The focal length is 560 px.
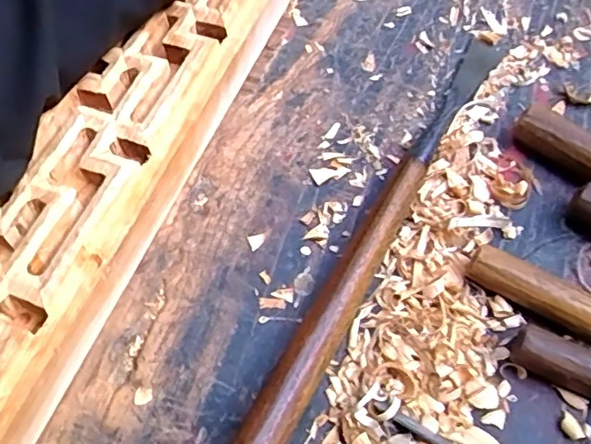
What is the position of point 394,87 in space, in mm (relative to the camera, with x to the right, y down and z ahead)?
(53, -72, 307)

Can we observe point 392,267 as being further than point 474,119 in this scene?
No

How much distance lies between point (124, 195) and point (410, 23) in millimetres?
199

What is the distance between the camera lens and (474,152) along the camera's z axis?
28.3 centimetres

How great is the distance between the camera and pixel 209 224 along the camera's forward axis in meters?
0.260

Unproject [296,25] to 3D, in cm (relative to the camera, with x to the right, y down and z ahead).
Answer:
(0.0, -11.4, 33.1)

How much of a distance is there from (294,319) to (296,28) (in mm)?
178

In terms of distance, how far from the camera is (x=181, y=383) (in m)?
0.222

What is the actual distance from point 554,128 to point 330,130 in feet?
0.346

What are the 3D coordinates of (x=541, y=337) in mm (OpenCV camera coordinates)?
(94, 44, 219)

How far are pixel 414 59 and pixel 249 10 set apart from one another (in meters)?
0.095

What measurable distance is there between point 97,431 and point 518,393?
0.537 ft

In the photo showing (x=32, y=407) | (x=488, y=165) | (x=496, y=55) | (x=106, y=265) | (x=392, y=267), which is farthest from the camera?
(x=496, y=55)

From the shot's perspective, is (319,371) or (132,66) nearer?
(319,371)

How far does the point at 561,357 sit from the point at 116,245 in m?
0.178

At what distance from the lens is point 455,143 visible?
0.284 meters

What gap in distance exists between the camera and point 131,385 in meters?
0.220

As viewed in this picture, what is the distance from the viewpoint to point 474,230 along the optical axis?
259 mm

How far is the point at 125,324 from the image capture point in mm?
234

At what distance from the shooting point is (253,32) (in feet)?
0.971

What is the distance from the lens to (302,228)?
260 mm

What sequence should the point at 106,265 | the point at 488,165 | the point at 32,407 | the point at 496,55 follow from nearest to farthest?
the point at 32,407
the point at 106,265
the point at 488,165
the point at 496,55

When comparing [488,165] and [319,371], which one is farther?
[488,165]
